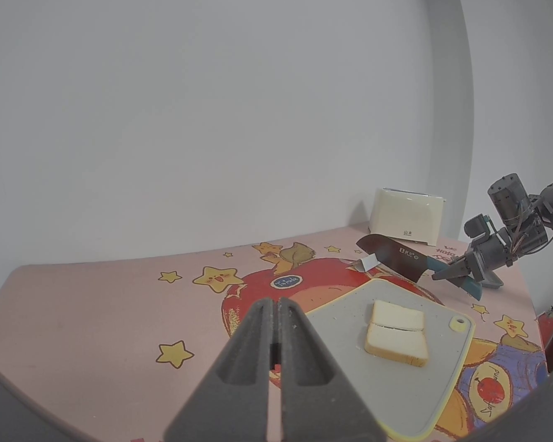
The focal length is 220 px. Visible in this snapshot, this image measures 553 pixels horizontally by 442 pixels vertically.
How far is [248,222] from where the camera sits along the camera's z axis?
51.7 centimetres

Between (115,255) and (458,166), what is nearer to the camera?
(115,255)

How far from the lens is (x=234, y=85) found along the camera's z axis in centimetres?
40.0

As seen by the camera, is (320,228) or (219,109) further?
(320,228)

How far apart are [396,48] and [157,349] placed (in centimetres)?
130.6

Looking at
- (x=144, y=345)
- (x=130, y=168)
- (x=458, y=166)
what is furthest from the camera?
(x=458, y=166)

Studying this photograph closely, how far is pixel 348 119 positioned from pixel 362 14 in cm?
46.3

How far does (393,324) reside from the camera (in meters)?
0.267

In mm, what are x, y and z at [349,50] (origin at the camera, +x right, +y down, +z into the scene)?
(255, -570, 574)

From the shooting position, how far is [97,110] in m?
0.266

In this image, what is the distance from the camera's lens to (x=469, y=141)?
1.063 meters

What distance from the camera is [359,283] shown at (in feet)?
1.291

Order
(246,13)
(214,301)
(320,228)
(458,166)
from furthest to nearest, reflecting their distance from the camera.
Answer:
1. (458,166)
2. (320,228)
3. (246,13)
4. (214,301)

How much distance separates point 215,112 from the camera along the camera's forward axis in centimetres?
39.6

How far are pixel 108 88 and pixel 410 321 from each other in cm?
60.4

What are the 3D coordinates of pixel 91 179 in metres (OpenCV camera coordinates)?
(-0.315, -0.061, 0.292)

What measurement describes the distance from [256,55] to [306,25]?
0.694ft

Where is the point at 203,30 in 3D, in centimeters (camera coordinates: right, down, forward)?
(-15.0, -38.1, 32.2)

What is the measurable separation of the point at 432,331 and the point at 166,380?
1.096 ft

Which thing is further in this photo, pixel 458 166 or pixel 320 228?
pixel 458 166

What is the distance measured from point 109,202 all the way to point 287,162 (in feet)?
1.350

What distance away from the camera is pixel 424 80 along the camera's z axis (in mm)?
1006

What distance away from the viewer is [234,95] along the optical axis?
0.409 meters
